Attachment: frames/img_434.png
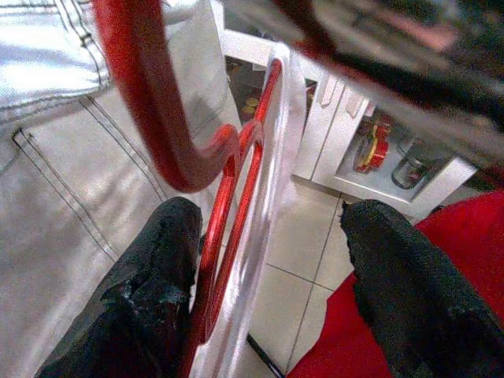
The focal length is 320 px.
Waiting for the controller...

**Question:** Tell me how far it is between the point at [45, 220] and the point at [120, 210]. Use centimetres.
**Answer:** 6.6 cm

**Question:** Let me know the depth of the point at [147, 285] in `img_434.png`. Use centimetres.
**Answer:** 6.2 cm

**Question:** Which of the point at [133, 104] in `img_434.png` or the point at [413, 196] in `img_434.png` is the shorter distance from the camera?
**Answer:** The point at [133, 104] in `img_434.png`

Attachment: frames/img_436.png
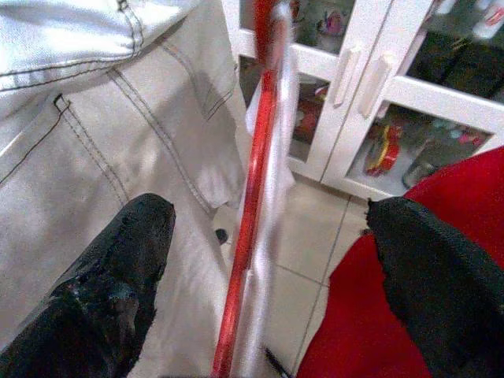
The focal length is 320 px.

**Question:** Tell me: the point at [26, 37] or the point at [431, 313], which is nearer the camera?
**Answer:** The point at [431, 313]

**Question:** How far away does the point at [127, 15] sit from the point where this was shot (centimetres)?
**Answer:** 19.9 cm

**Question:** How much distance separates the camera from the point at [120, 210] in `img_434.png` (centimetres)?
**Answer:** 28.8 cm

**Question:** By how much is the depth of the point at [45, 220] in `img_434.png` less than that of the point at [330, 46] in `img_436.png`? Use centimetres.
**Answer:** 49.7 cm

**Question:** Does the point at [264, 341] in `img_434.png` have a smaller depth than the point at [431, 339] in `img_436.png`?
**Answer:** No

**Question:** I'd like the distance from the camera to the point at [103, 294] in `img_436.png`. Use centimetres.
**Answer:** 6.1 cm

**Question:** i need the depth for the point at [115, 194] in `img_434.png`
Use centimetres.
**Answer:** 28.2 cm

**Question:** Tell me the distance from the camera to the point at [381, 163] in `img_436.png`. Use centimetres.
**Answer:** 88.2 cm

